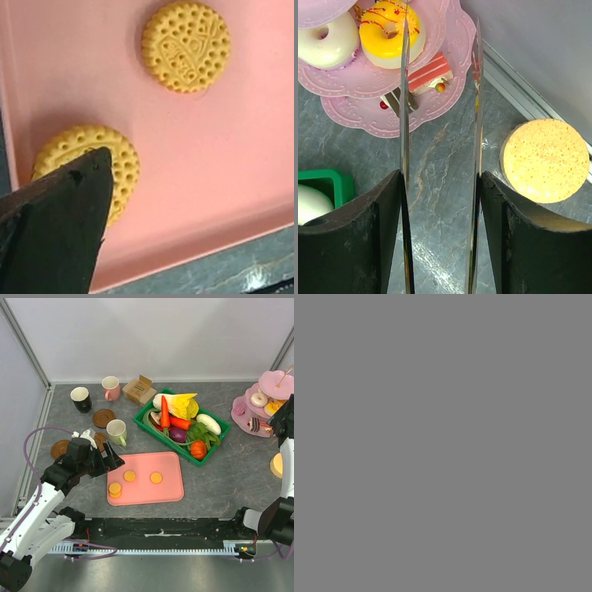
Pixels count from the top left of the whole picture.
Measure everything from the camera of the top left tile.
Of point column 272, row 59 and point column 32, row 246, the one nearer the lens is point column 32, row 246.
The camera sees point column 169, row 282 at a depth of 0.323 metres.
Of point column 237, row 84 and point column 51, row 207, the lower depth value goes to point column 51, row 207.
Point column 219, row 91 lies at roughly 0.293 metres from the camera.
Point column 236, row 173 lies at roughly 0.315 metres from the camera.
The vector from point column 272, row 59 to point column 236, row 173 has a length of 0.072 metres.
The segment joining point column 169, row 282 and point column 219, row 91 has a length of 0.118 metres.
